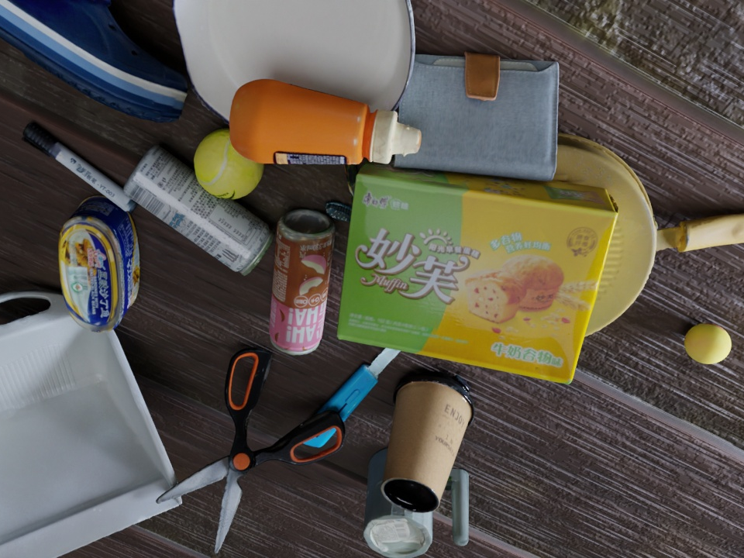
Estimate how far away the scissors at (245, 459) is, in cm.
80.1
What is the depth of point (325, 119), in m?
0.531
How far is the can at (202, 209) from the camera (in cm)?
69.8
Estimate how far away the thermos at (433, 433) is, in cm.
77.0
